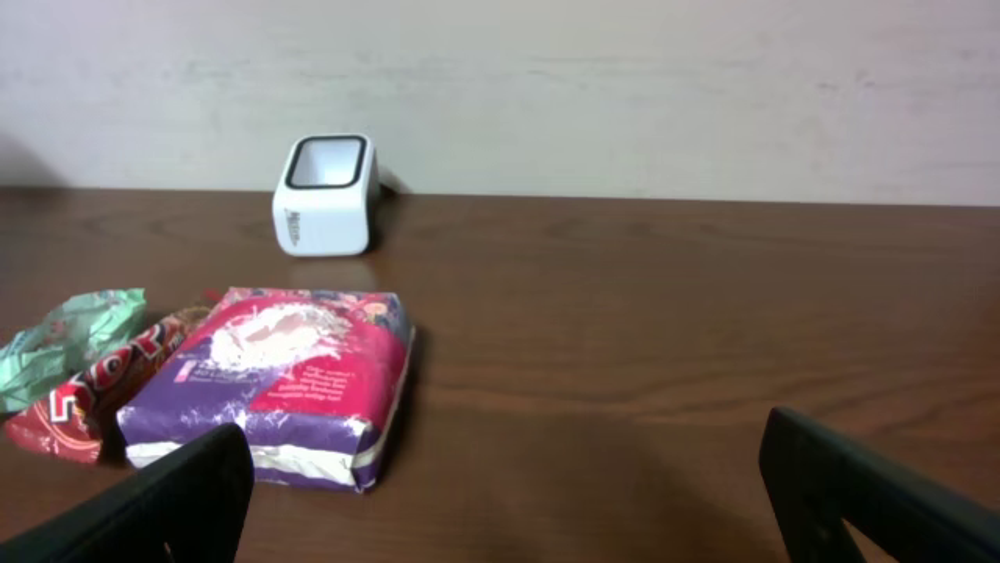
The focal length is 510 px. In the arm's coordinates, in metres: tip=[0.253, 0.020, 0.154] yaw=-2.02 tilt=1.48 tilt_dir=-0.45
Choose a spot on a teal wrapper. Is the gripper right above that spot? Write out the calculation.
Teal wrapper: pixel (96, 321)
Spot straight below the gripper: below the picture
Gap right in the picture ≈ -0.284 m
Gap up in the picture ≈ 0.224 m
Picture right, in the arm's axes = (cos(yaw), sin(yaw)) = (cos(-2.02), sin(-2.02)) = (-0.434, -0.901)
Picture up, in the arm's axes = (-sin(yaw), cos(yaw)) = (0.901, -0.434)
Move = gap right × picture right + gap up × picture up = -0.284 × (-0.434, -0.901) + 0.224 × (0.901, -0.434) = (0.325, 0.159) m
Target = tip + move = (0.253, 0.020) + (0.325, 0.159) = (0.578, 0.179) m
Distance to move = √(0.325² + 0.159²) = 0.362 m
Lined up (within 0.02 m)? 0.362 ≥ 0.02, so no
